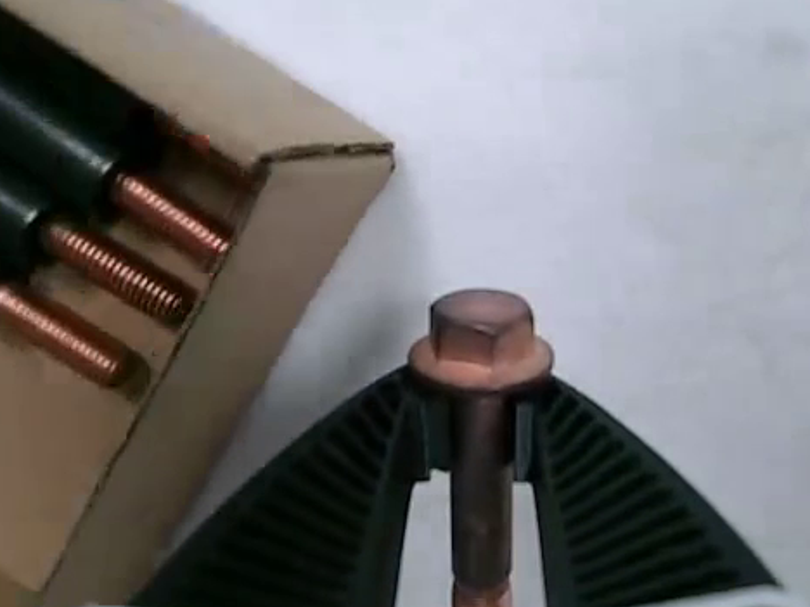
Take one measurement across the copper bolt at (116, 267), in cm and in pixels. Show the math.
Real size ≈ 1.1 cm
Edge pixels: (105, 287), (129, 247)
Size in the image = √((129 - 105)² + (287 - 247)²) = 47 px
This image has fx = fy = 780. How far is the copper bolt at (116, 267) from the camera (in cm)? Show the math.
Distance from the camera = focal length · real size / size in the image = 780 · 1.1 / 47 = 18.3 cm
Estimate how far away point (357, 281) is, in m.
0.185
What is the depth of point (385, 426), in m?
0.116
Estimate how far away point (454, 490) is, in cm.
12.8
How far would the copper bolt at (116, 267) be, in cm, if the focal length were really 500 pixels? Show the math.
Distance from the camera = focal length · real size / size in the image = 500 · 1.1 / 47 = 11.7 cm
